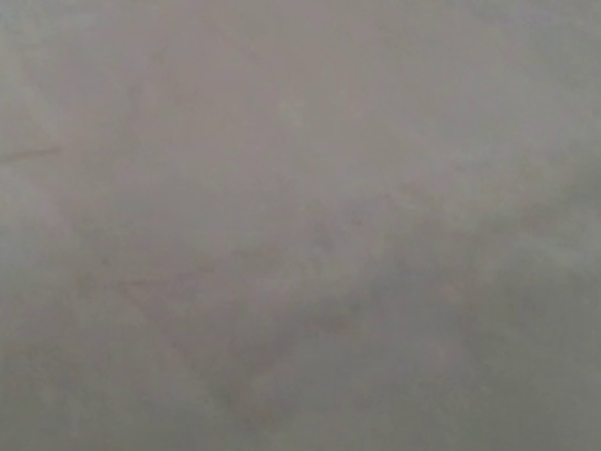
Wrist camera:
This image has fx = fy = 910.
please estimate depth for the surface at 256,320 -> ~16.2 cm
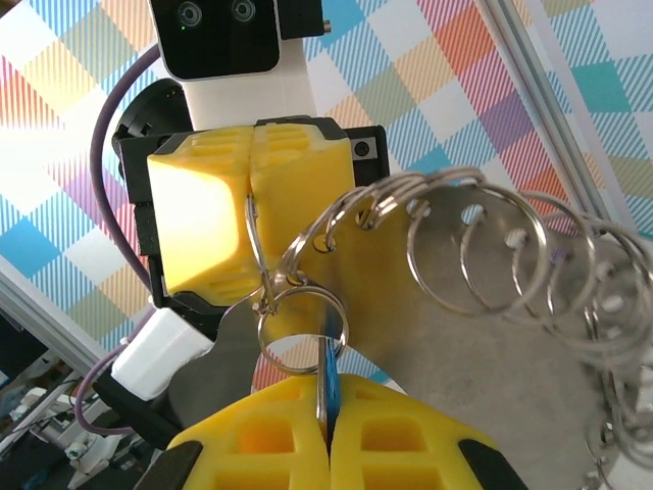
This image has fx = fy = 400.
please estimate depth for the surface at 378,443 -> ~7.1 cm
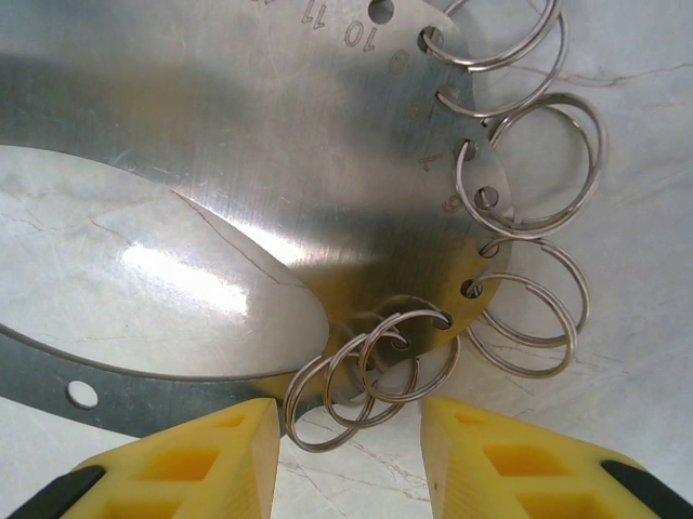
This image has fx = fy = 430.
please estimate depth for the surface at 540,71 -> ~7.7 cm
